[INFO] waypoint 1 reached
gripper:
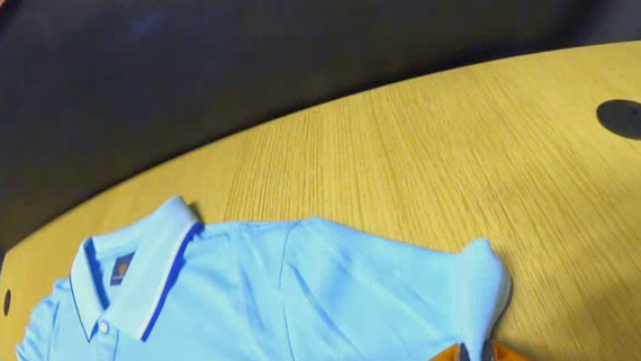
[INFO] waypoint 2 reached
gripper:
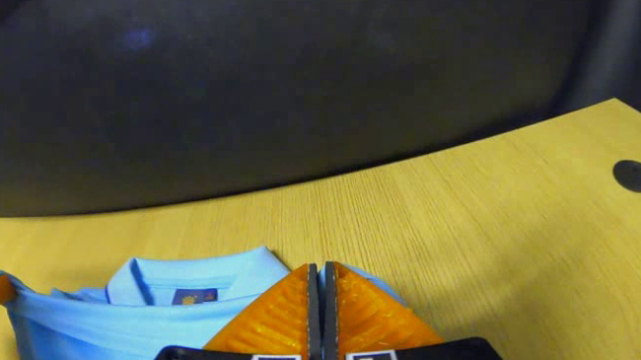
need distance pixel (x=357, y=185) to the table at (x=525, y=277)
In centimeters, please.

Roughly 18.8 cm in a straight line.

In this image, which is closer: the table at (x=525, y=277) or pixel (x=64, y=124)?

That's the table at (x=525, y=277).

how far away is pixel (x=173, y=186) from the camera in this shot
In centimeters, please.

Somewhere near 30.6 cm.

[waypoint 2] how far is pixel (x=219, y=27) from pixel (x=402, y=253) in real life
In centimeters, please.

Looks like 24.2 cm.

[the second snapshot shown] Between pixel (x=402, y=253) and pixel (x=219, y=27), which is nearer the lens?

Pretty sure it's pixel (x=219, y=27).

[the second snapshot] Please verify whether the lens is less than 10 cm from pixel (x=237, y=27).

no

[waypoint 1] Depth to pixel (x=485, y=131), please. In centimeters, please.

Pixel (x=485, y=131) sits about 23.5 cm away.

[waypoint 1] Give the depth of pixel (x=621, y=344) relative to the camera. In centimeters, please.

Close to 10.2 cm.

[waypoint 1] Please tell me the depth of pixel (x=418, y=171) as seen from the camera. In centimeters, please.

The camera is 23.1 cm from pixel (x=418, y=171).

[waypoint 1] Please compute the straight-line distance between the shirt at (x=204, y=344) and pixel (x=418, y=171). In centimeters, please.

Straight line: 18.7 cm.

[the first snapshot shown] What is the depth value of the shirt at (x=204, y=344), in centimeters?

I'd estimate 18.9 cm.

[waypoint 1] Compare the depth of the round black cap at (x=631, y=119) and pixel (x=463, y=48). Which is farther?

The more distant is pixel (x=463, y=48).

